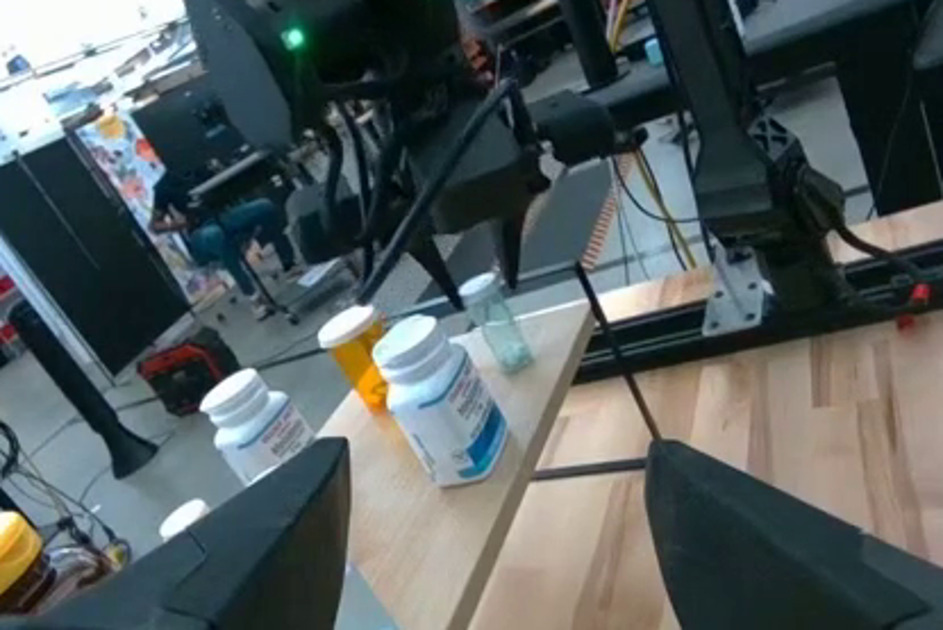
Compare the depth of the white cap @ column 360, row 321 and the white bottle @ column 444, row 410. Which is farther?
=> the white cap
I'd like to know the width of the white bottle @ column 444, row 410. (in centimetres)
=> approximately 4.9 centimetres
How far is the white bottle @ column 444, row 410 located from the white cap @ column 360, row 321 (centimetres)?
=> approximately 15.2 centimetres
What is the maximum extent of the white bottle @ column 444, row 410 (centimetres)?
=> approximately 9.1 centimetres
